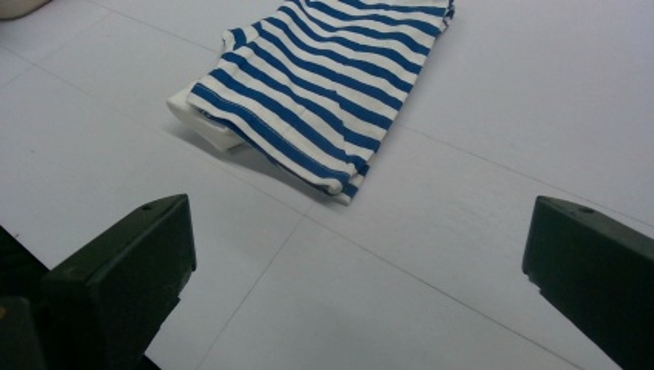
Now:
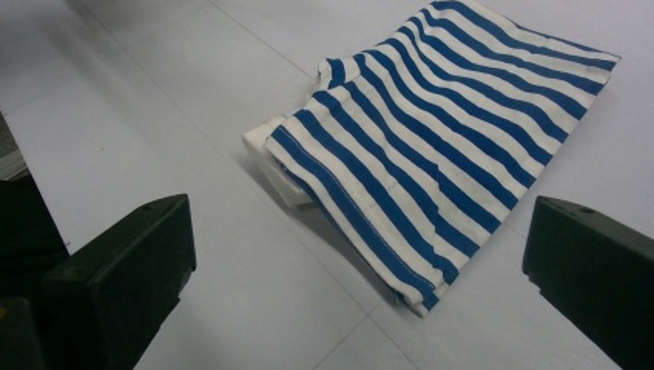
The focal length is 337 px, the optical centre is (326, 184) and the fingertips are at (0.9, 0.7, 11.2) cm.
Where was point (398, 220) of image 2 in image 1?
[312, 136]
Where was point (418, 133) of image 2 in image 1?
[316, 72]
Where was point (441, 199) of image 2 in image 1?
[344, 114]
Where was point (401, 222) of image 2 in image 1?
[315, 137]
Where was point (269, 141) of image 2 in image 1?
[190, 96]
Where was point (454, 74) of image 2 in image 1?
[338, 26]
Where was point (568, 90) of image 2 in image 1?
[423, 17]
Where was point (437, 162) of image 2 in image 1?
[335, 89]
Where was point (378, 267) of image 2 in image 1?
[302, 173]
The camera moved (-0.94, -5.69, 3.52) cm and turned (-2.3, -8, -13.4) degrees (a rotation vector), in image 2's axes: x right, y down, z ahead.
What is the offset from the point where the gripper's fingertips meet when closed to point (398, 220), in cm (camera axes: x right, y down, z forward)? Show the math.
Match in image 1: (312, 136)
Lens distortion: small
Corrected for the turn = (312, 136) rotated by (2.3, 8, 13.4) degrees = (372, 125)
Disparity in y = 125 - 220 = -95 px
Pixels from centre = 125 - 184 = -59 px
Depth = (focal length * move down - pixels from centre * move ahead) / disparity = (337 * (-5.69) - (-59) * 3.52) / (-95) = (-1917.53 - (-207.68)) / (-95) = -1709.85 / (-95) = 18.0 cm
Right of the camera = (x - centre x) * depth / focal length = (398 - 326) * 18.0 / 337 = 3.8 cm
Down from the camera = (y - centre y) * depth / focal length = (220 - 184) * 18.0 / 337 = 1.9 cm
Offset = (right, down, depth) - fingertips = (3.8, 1.9, 18.0) - (0.9, 0.7, 11.2) = (2.9, 1.2, 6.8) cm
Would the fingertips close on that exact spot? no
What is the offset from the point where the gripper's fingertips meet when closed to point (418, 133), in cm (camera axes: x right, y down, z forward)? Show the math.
Match in image 1: (316, 72)
Lens distortion: small
Corrected for the turn = (316, 72) rotated by (2.3, 8, 13.4) degrees = (392, 62)
Disparity in y = 62 - 133 = -71 px
Pixels from centre = 62 - 184 = -122 px
Depth = (focal length * move down - pixels from centre * move ahead) / disparity = (337 * (-5.69) - (-122) * 3.52) / (-71) = (-1917.53 - (-429.44)) / (-71) = -1488.09 / (-71) = 21.0 cm
Right of the camera = (x - centre x) * depth / focal length = (418 - 326) * 21.0 / 337 = 5.7 cm
Down from the camera = (y - centre y) * depth / focal length = (133 - 184) * 21.0 / 337 = -3.2 cm
Offset = (right, down, depth) - fingertips = (5.7, -3.2, 21.0) - (0.9, 0.7, 11.2) = (4.8, -3.9, 9.8) cm
Would the fingertips close on that exact spot? no
